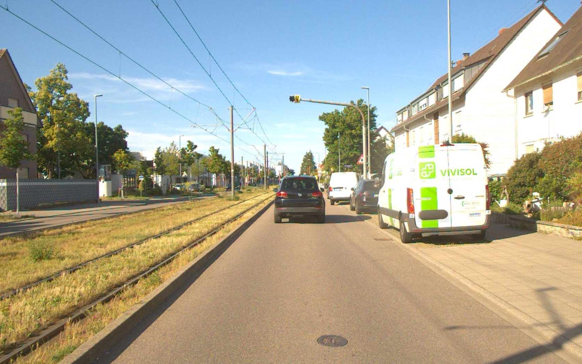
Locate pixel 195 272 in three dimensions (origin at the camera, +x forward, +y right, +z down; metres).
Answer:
(9.28, -1.58, 1.42)

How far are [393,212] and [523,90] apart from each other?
1795 centimetres

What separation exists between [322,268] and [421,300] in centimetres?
282

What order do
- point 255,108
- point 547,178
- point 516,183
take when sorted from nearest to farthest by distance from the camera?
point 547,178 < point 516,183 < point 255,108

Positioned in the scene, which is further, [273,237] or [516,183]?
[516,183]

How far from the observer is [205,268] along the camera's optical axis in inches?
390

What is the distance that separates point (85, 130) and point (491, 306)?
68.6 m

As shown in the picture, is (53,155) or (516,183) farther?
(53,155)

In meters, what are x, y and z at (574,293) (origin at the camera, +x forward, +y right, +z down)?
(7.12, 3.69, 1.38)

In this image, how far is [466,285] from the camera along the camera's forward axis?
8459 millimetres

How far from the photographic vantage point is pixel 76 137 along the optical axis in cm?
6475

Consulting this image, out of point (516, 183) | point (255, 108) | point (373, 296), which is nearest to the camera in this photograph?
point (373, 296)

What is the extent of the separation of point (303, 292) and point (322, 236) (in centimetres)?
755

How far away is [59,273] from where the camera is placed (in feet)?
32.0

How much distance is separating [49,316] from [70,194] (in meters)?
38.5

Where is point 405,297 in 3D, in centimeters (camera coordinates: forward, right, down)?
(751, 155, 149)

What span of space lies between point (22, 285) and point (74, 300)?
6.15ft

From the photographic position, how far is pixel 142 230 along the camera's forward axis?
18.1 metres

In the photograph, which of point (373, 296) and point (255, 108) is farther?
point (255, 108)

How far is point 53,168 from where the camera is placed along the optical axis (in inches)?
2567

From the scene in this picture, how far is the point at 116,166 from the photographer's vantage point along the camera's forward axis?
71120 millimetres

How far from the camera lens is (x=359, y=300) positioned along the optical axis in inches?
285

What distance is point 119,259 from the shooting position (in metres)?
11.2
